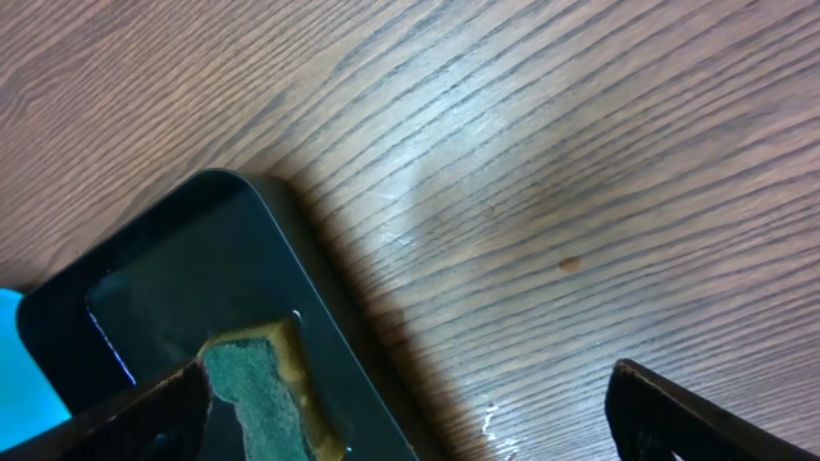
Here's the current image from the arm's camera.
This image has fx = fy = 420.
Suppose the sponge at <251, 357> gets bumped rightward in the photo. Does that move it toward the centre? yes
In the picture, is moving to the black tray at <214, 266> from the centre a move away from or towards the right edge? away from
